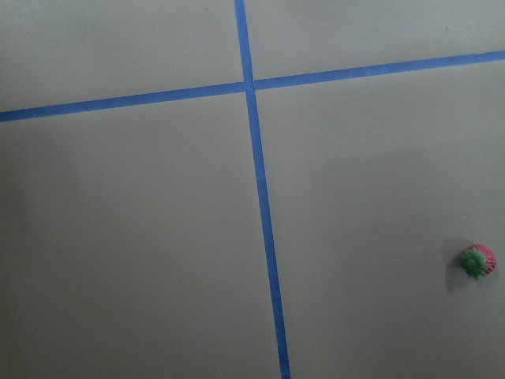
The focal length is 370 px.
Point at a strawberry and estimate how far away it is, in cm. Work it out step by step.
Position in the image: (477, 257)
Edges: (471, 246), (485, 274)
Span in the image = √((485 - 471)² + (274 - 246)²) = 31 px
Real span ≈ 2.9 cm
Depth = focal length · real span / span in the image = 370 · 2.9 / 31 = 34.6 cm
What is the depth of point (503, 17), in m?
0.372
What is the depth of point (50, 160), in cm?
37.1
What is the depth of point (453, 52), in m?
0.373
